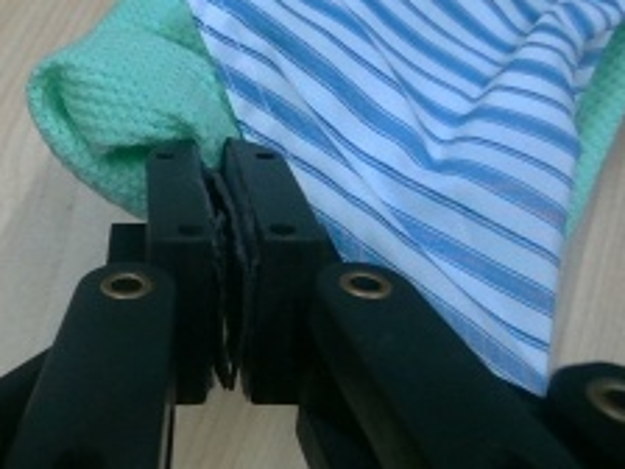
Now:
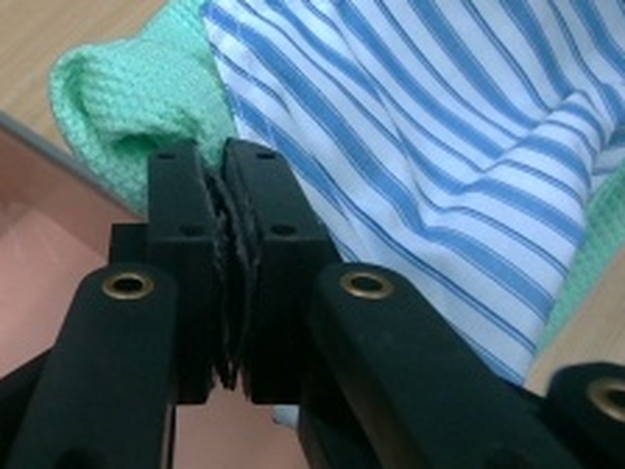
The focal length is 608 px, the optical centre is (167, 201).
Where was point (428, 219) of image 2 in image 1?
moved
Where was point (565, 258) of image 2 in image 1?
moved
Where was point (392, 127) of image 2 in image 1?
moved
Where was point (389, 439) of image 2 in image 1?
on the gripper
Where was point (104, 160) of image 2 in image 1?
moved
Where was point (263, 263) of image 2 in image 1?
on the gripper
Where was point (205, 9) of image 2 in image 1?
moved
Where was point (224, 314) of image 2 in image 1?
on the gripper
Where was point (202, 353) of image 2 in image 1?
on the gripper
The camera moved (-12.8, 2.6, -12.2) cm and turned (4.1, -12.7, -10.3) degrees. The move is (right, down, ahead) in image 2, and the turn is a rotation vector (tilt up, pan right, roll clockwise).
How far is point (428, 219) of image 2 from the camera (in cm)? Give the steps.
Match in image 1: it moved, so can't triangulate
Depth ~ 11.6 cm
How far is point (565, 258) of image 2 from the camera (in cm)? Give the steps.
Match in image 1: it moved, so can't triangulate
Depth ~ 10.4 cm
